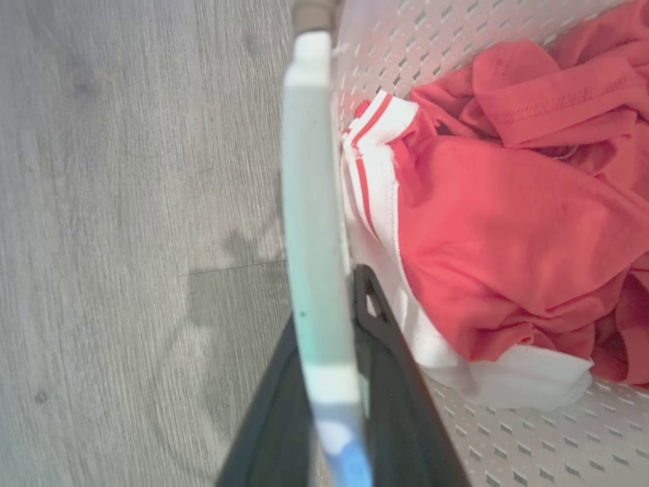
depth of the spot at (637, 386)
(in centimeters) 16.8 centimeters
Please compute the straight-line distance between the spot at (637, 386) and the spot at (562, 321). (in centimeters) 6.4 centimeters
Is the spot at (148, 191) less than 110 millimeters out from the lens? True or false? false
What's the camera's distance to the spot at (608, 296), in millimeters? 161 millimeters
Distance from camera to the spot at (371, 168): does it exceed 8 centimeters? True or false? true
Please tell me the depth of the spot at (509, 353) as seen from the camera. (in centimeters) 16.7 centimeters
